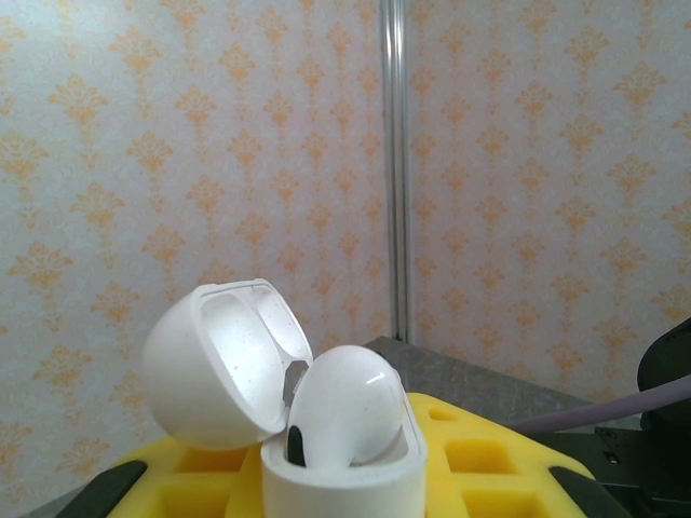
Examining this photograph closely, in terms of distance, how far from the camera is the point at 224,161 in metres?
0.623

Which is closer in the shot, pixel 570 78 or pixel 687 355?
pixel 687 355

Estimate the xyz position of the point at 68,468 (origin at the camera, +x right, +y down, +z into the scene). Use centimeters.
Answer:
(-33.7, 25.9, 52.2)

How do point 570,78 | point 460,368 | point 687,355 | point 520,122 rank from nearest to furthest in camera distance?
point 687,355
point 570,78
point 520,122
point 460,368

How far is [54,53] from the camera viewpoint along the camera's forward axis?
18.26 inches

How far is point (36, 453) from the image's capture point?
49.6 centimetres

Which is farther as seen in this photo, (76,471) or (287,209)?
(287,209)

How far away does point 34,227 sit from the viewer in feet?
1.543

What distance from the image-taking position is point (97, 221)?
20.27 inches

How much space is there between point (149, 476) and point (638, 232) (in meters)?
0.724

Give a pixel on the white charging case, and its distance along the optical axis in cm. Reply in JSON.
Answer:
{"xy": [346, 495], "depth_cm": 4.8}

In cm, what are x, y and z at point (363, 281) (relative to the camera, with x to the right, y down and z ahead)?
(4.7, 4.3, 87.6)

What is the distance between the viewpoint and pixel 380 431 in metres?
0.063

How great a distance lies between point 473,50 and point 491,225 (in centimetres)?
30.6

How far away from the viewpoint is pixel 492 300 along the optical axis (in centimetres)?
80.2

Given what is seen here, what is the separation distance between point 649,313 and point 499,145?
1.150 ft

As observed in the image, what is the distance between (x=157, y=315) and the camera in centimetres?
58.1

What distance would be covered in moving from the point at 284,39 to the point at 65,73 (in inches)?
12.91
